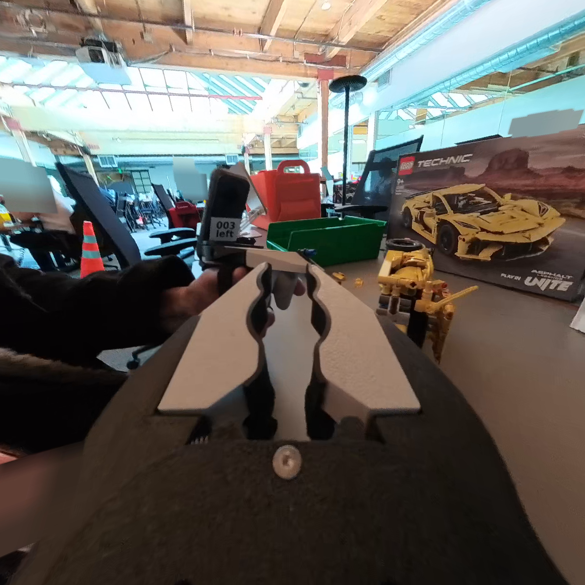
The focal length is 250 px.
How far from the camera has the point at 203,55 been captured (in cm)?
420.6

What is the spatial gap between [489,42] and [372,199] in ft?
13.330

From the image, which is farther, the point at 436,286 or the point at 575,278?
the point at 575,278

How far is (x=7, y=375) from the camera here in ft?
0.692

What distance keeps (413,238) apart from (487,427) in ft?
1.650

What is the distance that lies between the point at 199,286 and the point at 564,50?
19.778ft

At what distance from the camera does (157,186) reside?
2.891 meters

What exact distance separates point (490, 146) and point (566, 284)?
276mm

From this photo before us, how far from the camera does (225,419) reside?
65 mm

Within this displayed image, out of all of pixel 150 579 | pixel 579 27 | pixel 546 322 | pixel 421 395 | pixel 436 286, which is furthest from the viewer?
pixel 579 27

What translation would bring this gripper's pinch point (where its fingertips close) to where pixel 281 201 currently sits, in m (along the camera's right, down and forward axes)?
(-0.048, -0.406, 0.985)

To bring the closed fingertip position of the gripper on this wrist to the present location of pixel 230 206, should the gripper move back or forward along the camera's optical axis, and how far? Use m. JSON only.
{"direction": "forward", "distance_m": 0.138}

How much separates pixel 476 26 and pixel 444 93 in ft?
3.871

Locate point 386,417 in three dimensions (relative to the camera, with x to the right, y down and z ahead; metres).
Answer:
(0.024, 0.031, 0.062)

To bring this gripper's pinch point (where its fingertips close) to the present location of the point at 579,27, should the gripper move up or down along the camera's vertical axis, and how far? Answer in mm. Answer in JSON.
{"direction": "up", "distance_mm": 3016}

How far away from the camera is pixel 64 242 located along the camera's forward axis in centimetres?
264.0

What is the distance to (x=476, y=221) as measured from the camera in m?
0.495

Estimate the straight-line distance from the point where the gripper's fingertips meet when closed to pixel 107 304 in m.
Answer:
0.262

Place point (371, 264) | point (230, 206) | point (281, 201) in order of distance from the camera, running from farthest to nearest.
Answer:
point (281, 201), point (371, 264), point (230, 206)

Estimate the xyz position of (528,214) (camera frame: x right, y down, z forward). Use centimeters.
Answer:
(41.0, -13.5, 42.6)

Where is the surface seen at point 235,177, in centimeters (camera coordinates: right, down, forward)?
(-6.4, -13.0, 27.7)

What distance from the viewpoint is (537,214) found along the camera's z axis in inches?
16.42

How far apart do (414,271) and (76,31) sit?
5924 millimetres

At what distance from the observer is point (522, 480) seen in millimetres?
170

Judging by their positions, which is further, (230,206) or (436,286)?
(230,206)

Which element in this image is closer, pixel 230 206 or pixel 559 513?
pixel 559 513

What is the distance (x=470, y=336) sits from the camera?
333mm
